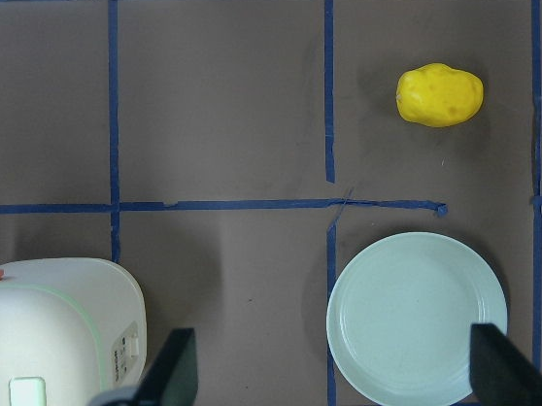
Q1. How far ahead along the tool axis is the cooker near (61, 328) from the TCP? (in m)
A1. 0.176

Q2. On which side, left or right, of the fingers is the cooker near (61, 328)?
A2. left

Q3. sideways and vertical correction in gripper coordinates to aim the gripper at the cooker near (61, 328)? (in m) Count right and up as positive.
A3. (-0.192, -0.077)

